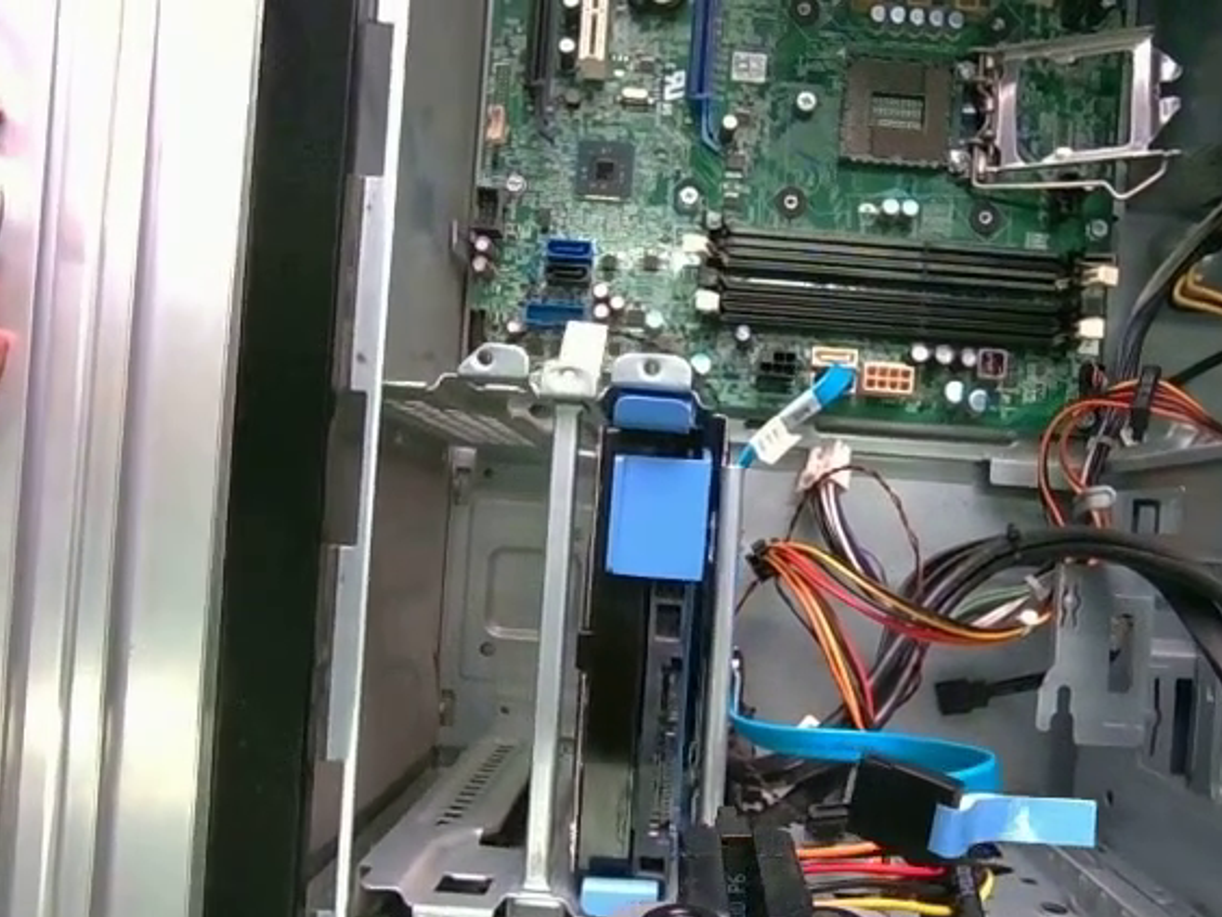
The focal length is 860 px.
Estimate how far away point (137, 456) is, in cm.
34.2
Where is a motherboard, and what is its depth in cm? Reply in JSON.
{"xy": [722, 178], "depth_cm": 32.5}
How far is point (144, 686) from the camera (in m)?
0.343
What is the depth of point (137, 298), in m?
0.342
